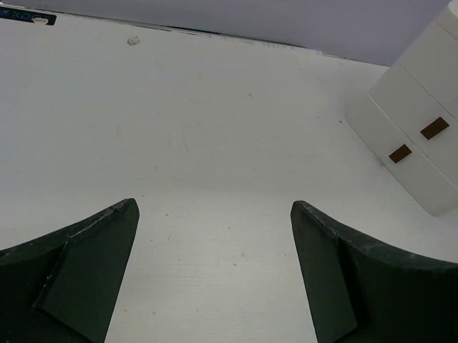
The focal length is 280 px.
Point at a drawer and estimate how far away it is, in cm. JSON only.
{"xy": [413, 171], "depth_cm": 52.5}
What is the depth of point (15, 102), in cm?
44.8
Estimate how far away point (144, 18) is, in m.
0.632
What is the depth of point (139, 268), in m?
0.371
